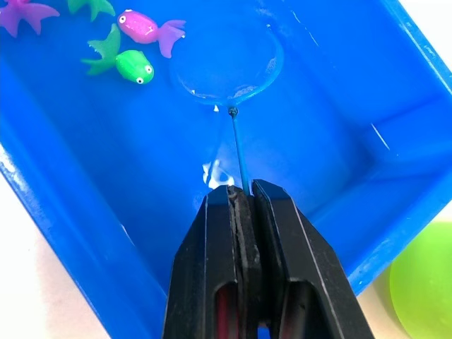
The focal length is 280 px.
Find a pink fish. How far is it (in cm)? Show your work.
Pixel: (145, 29)
Edge pixels: (120, 27), (177, 39)
Span in pixels = √((177 − 120)² + (39 − 27)²) = 58 px
Actual span ≈ 3.4 cm
Distance from the camera = focal length × actual span / span in pixels = 280 × 3.4 / 58 = 16.4 cm
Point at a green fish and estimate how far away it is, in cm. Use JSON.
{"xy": [123, 63], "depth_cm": 15.4}
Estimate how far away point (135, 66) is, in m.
0.155
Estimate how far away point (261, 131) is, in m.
0.175
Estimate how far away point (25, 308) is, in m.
0.136
